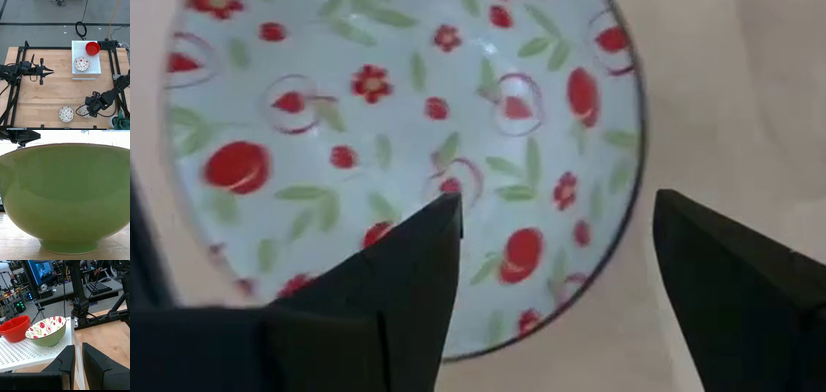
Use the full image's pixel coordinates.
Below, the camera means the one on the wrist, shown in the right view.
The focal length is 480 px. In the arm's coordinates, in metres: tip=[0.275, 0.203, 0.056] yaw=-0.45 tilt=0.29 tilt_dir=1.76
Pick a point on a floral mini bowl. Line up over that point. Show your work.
Floral mini bowl: at (404, 80)
Going straight down, the gripper lands at: (562, 166)
Offset right in the image ~ -0.054 m
Offset up in the image ~ 0.028 m
Image right, in the arm's axes = (cos(yaw), sin(yaw)) = (cos(-0.45), sin(-0.45)) = (0.900, -0.435)
Image up, in the arm's axes = (-sin(yaw), cos(yaw)) = (0.435, 0.900)
Move = offset right * image right + offset up * image up = -0.054 * (0.900, -0.435) + 0.028 * (0.435, 0.900) = (-0.036, 0.049) m
Goal = tip + move = (0.275, 0.203) + (-0.036, 0.049) = (0.239, 0.252) m
Distance to move = sqrt((-0.036)**2 + 0.049**2) = 0.061 m
Lined up to begin with (within 0.02 m)? 0.061 >= 0.02, so no
